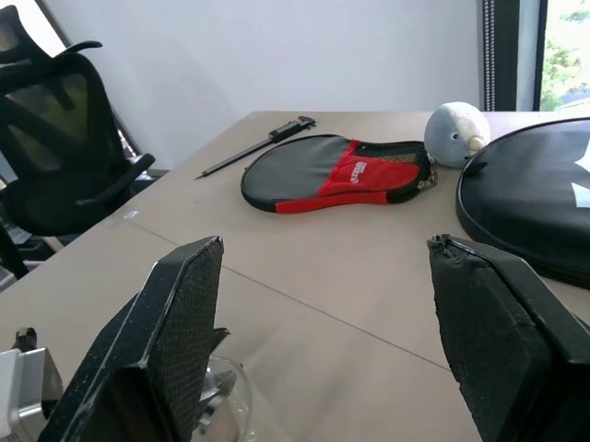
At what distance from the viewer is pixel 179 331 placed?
0.216 feet

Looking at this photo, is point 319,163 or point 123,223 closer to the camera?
point 319,163

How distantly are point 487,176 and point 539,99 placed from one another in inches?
26.66

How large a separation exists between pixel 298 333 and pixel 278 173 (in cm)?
27.3

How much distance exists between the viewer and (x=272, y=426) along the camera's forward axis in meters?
0.260

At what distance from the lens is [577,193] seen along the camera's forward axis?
0.303 m

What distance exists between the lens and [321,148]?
550 mm

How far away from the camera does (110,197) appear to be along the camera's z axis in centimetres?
88.1

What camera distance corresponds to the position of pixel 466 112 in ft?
1.317

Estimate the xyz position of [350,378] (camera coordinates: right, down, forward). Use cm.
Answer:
(4.6, 11.9, 27.1)

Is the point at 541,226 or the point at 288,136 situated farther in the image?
the point at 288,136

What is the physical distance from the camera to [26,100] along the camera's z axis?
1.039 m

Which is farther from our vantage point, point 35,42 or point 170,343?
point 35,42

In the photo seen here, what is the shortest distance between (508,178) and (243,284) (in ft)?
0.950

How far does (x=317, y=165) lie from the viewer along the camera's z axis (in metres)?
0.514

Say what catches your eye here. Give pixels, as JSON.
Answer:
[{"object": "black office chair", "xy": [56, 139]}]

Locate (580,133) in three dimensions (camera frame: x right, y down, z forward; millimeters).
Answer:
(296, -89, 364)

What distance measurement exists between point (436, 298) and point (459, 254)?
1.9 cm
